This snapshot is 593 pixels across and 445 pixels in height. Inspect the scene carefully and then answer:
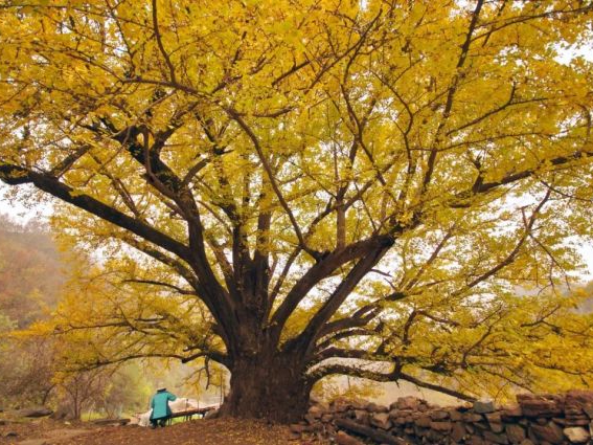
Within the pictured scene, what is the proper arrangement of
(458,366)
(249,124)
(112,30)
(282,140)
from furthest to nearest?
(458,366) → (282,140) → (249,124) → (112,30)

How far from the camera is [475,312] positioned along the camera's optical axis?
5.29 m

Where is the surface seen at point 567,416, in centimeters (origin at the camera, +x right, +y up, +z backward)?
(339, -242, -477)

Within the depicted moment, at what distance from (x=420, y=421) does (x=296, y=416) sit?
200 cm

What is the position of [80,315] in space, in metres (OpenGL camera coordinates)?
(-4.30, -1.85, -7.38)

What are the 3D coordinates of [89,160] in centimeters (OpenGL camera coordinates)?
(-302, 90, -541)

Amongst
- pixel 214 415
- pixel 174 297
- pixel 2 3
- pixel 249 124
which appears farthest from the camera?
pixel 174 297

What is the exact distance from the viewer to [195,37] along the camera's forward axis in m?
2.82

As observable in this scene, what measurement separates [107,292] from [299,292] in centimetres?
445

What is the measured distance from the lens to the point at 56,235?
697cm

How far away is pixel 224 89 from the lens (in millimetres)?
3332

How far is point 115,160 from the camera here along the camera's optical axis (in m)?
5.40

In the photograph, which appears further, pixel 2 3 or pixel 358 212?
pixel 358 212

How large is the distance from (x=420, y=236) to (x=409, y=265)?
3.02 feet

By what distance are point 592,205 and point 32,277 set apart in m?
29.5

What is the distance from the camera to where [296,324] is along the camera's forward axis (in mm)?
7642

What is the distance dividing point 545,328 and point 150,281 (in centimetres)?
637

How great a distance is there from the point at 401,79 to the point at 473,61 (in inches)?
29.9

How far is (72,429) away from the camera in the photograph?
7.67m

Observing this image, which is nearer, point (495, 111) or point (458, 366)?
point (495, 111)

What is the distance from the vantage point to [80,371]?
7.76m

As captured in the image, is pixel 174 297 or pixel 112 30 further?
pixel 174 297

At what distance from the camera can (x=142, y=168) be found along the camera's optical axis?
232 inches
